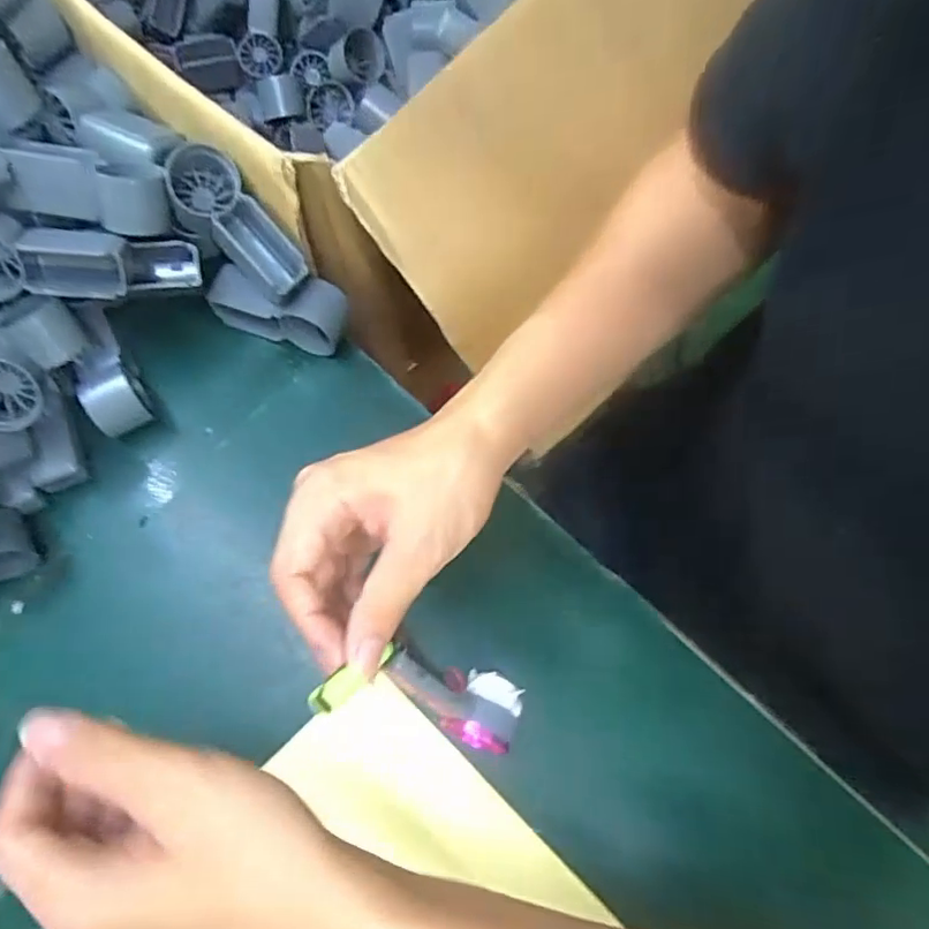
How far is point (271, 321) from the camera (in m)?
0.41
